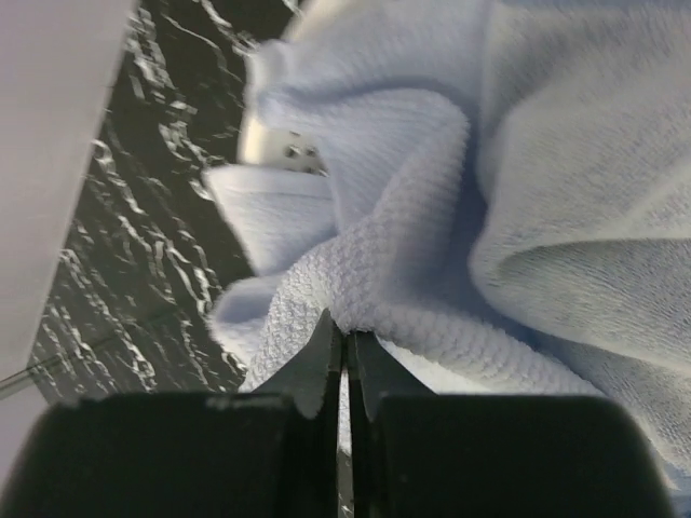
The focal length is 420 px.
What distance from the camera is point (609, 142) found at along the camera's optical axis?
0.127m

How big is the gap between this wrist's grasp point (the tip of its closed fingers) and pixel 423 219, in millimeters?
46

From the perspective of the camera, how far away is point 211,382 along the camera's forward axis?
46.2 centimetres

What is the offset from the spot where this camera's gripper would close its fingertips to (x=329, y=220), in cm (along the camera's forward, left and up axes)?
(4.2, 0.7, 3.9)

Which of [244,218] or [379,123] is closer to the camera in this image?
[379,123]

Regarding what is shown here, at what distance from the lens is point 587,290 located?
0.449 feet

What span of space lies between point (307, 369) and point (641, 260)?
11.0 centimetres

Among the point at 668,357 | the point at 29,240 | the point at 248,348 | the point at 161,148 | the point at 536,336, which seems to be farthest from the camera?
the point at 29,240

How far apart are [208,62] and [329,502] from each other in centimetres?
31.6

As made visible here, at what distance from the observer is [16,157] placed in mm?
386

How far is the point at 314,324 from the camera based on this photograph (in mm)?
143

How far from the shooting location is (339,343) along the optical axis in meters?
0.111

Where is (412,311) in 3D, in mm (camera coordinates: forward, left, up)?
(132, -20, -15)

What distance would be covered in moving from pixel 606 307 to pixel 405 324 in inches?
2.60

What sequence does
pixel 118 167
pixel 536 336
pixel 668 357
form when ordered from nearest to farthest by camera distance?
pixel 668 357
pixel 536 336
pixel 118 167

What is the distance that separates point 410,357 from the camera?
13.5 cm

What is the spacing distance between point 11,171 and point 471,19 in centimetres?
43.4

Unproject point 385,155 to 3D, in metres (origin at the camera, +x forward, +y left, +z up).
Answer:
(0.173, -0.015, 0.044)

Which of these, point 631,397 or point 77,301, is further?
point 77,301

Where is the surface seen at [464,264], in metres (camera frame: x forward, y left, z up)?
(0.171, -0.047, -0.001)

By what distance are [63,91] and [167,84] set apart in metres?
0.098

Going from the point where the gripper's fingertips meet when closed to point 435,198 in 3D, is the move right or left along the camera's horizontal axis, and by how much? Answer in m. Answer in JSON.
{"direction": "right", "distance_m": 0.034}

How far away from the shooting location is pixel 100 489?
0.030m

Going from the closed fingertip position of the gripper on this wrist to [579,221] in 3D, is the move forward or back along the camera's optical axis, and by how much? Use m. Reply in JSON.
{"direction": "back", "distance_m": 0.021}

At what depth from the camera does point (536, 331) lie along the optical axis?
16.2 centimetres

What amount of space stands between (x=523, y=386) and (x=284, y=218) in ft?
0.398

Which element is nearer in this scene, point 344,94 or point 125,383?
point 344,94
